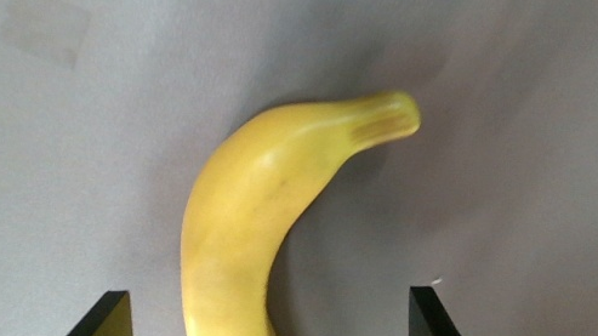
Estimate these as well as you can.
In the gripper's frame, what is the left/right and up/down move toward the banana at (256, 239) in centimeters?
Left: 0.5cm, up: 2.3cm
